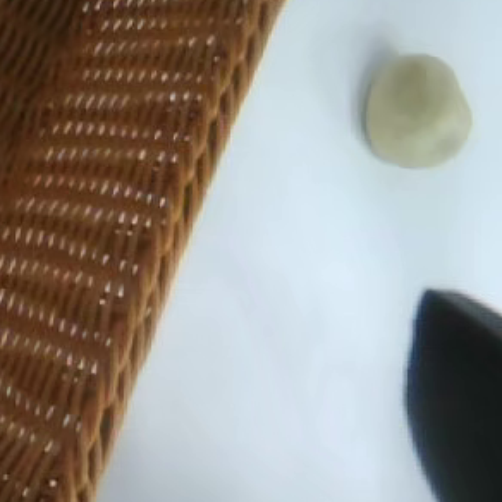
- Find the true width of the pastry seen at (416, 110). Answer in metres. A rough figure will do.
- 0.05 metres.
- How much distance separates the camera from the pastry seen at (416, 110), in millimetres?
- 458 millimetres.
